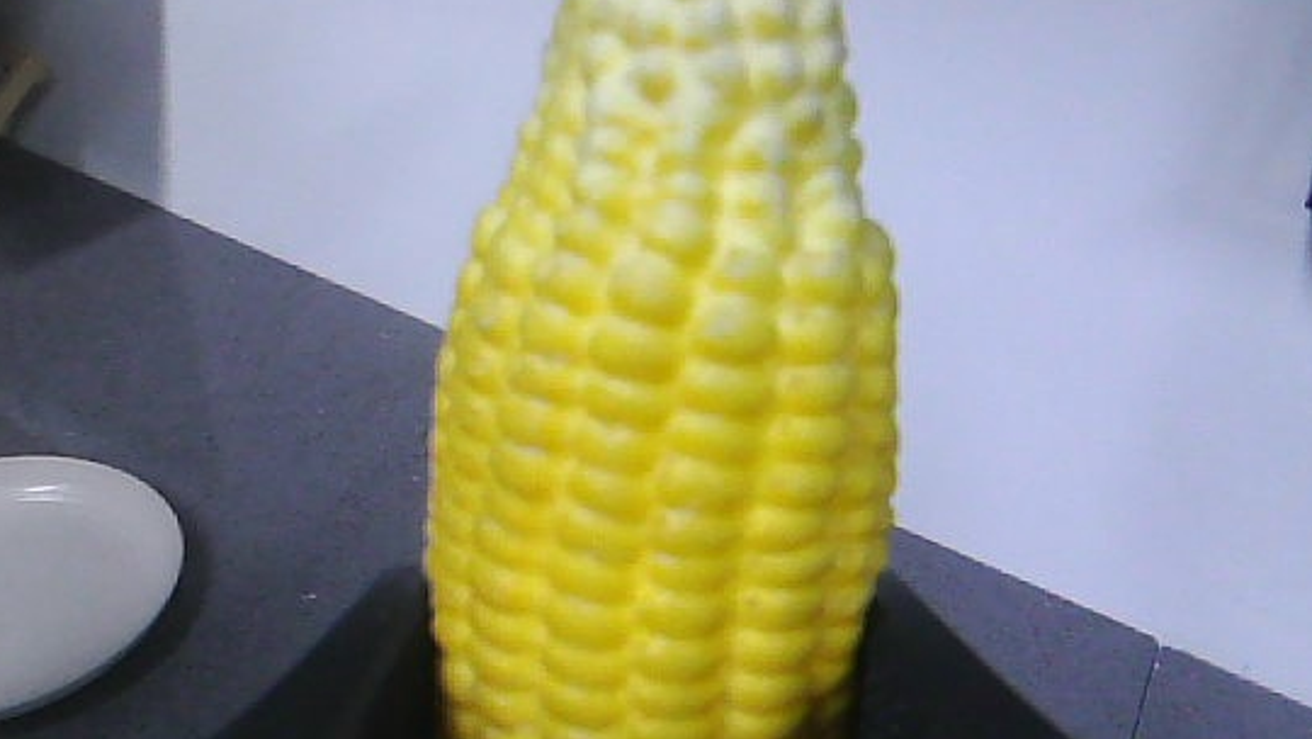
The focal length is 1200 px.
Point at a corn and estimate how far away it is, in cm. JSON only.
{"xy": [664, 460], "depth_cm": 9.0}
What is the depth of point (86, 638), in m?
0.65
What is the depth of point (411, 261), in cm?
95.3
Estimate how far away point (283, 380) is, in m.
0.88
